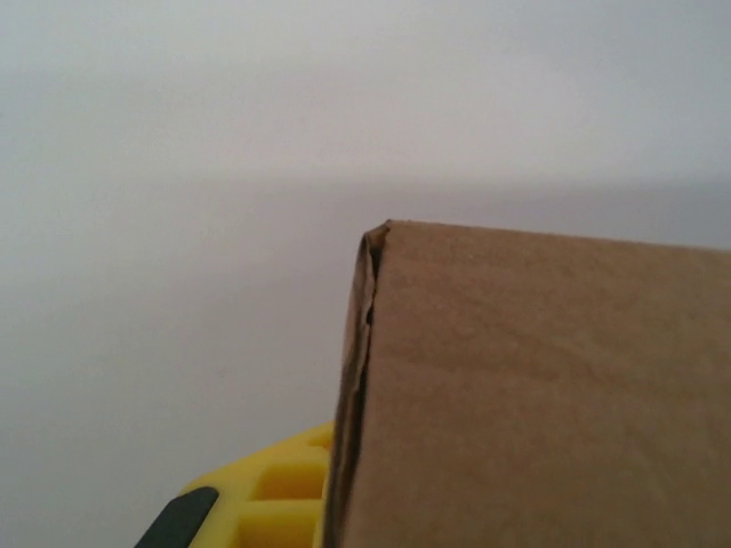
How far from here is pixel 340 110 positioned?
0.190m

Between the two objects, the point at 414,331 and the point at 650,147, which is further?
the point at 650,147

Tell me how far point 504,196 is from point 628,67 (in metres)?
0.115

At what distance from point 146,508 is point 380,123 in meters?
0.161

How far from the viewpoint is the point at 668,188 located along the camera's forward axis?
20.0 cm

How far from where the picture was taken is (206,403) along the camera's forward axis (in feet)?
0.457

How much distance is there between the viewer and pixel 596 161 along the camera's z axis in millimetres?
200

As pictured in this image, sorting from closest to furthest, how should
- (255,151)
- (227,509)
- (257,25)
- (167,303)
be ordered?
1. (227,509)
2. (167,303)
3. (255,151)
4. (257,25)

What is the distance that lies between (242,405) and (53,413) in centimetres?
5.5

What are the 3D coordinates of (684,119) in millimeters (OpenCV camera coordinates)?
(159, -76, 218)

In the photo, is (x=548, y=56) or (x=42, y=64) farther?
(x=548, y=56)

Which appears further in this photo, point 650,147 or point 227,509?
point 650,147

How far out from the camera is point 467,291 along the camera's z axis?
0.066 meters

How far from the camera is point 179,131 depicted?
174 millimetres

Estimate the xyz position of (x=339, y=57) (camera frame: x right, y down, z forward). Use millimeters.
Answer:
(-10, -97, 201)

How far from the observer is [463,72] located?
208 millimetres

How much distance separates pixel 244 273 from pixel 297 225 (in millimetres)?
27

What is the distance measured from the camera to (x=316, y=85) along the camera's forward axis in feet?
0.633

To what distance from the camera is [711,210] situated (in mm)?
199

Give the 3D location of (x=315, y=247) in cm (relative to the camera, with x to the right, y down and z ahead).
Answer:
(-1.7, -1.0, 16.4)

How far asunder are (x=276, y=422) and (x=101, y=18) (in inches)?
7.26

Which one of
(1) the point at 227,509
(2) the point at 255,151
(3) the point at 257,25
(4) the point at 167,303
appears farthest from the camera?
(3) the point at 257,25

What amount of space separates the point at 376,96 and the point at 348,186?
49 mm
